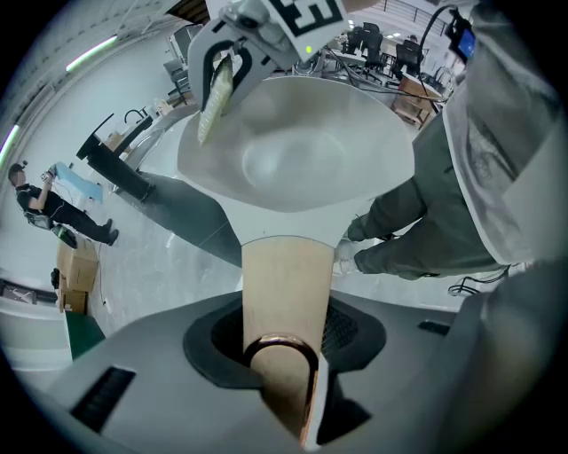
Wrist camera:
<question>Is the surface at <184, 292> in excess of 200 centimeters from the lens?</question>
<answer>no</answer>
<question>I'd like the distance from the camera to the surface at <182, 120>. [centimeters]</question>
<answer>38.7 centimeters</answer>
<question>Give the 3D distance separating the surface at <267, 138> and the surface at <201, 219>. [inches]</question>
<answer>6.7 inches</answer>
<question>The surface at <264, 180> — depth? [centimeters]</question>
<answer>17.7 centimeters</answer>
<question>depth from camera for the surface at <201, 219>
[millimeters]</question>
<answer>198 millimeters</answer>
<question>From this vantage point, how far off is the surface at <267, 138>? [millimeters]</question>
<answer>197 millimeters</answer>
